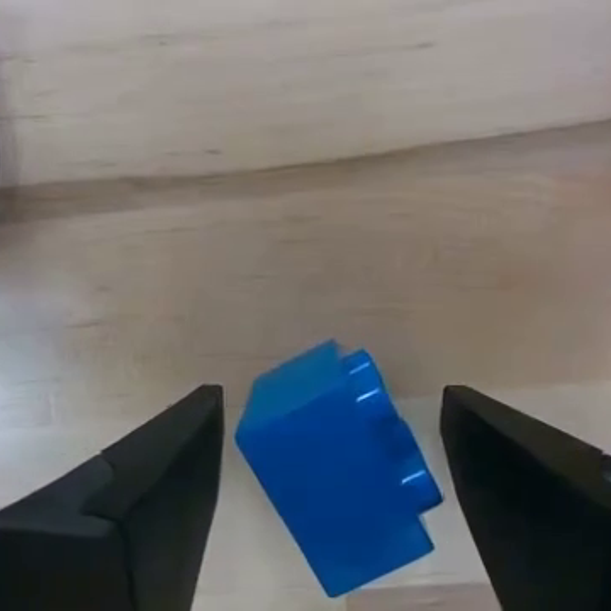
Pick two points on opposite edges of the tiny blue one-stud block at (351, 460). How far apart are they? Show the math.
Physical size ≈ 2.5 cm
Endpoints: (272, 503), (410, 429)
Size in pixels = √((410 - 272)² + (503 - 429)²) = 157 px
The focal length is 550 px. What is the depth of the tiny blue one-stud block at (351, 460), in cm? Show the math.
Distance from the camera = focal length · physical size / size in pixels = 550 · 2.5 / 157 = 8.8 cm
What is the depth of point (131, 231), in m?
0.112
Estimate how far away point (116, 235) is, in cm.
11.2
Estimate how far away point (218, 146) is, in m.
0.109
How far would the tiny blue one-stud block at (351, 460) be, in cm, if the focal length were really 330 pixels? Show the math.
Distance from the camera = focal length · physical size / size in pixels = 330 · 2.5 / 157 = 5.3 cm
